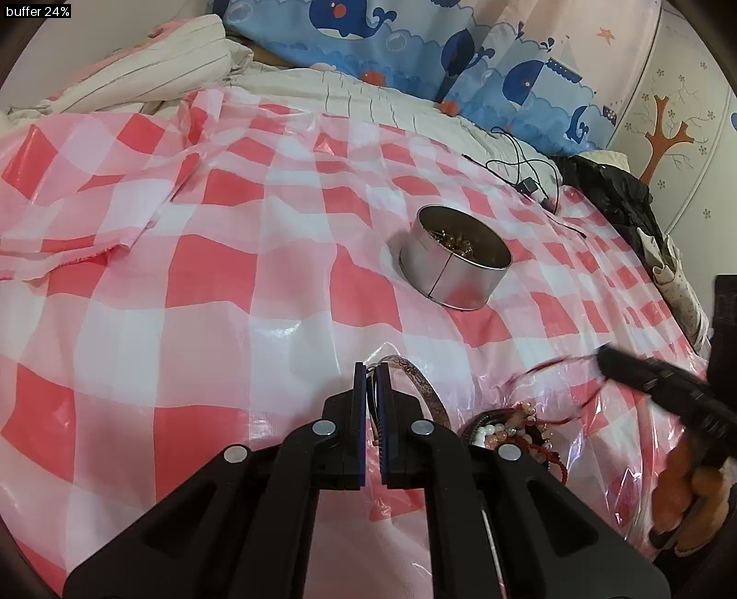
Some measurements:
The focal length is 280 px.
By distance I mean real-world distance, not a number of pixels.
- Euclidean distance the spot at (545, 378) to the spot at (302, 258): 0.22 m
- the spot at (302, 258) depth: 0.17 m
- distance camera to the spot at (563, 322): 0.26 m
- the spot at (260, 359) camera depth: 0.13 m
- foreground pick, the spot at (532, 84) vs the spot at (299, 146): the spot at (299, 146)
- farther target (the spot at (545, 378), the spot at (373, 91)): the spot at (373, 91)
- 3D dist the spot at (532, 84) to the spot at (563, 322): 0.91 m
